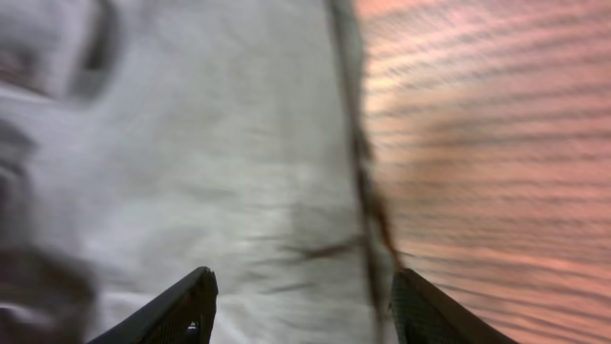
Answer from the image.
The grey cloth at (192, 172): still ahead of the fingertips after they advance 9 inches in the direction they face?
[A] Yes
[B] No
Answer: [B] No
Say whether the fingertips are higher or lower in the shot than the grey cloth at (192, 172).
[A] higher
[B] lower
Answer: [B] lower
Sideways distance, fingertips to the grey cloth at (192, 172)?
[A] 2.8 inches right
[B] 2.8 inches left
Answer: [B] 2.8 inches left
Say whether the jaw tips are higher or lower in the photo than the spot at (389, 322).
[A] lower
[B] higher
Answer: [B] higher
